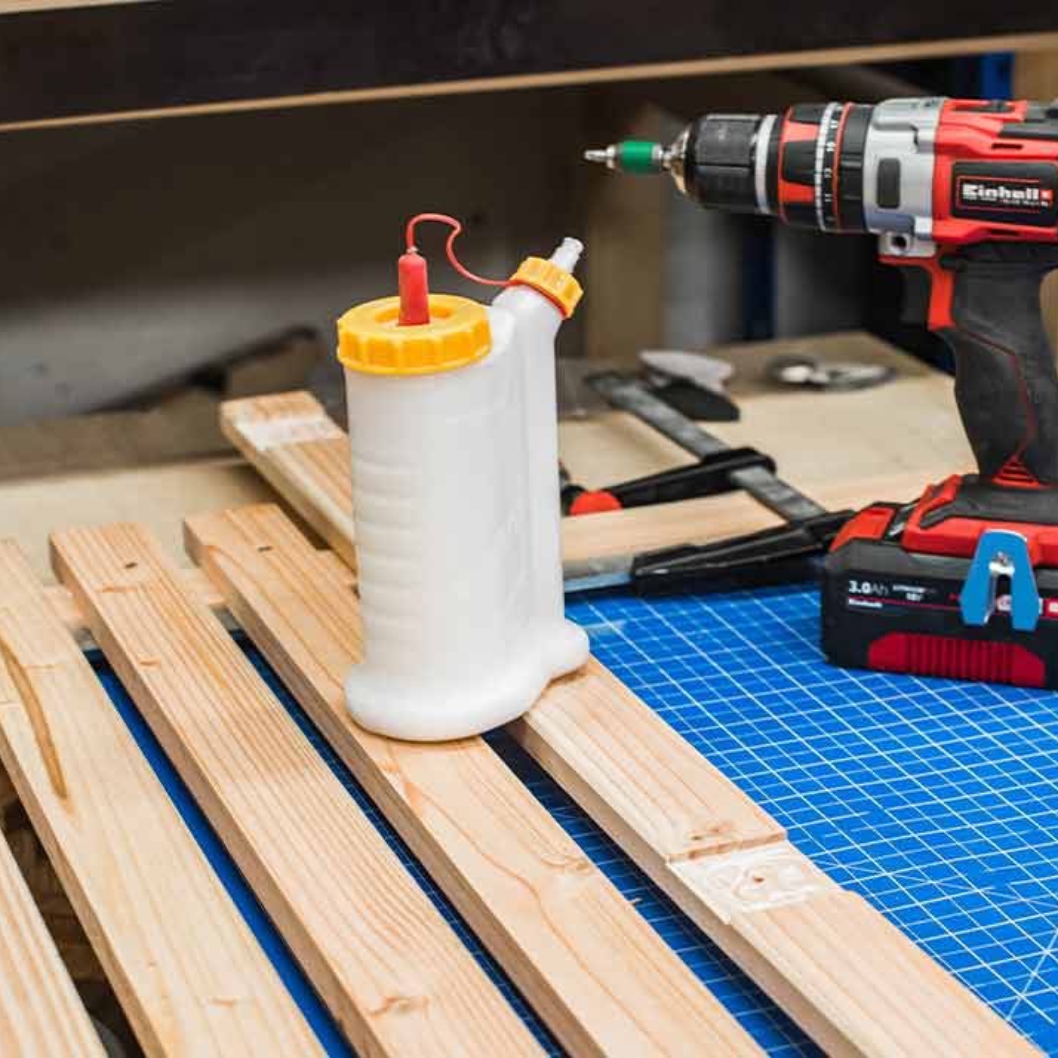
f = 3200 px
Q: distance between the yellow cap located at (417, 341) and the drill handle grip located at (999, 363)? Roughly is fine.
1 ft.
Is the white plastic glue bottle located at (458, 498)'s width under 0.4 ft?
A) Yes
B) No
A)
